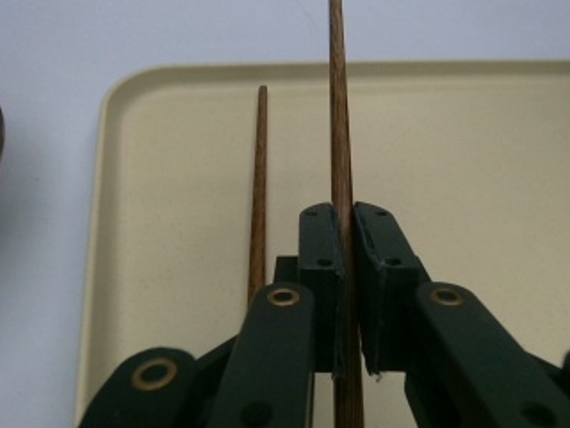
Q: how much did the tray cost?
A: can't tell from a photo
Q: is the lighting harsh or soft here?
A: The lighting looks soft and fairly even, with no harsh shadows.
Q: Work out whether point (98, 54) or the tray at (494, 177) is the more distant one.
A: point (98, 54)
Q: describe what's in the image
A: A dark two-jawed gripper holds a thin brown wooden stick over a cream tray, with a similar stick lying on the tray to the left.
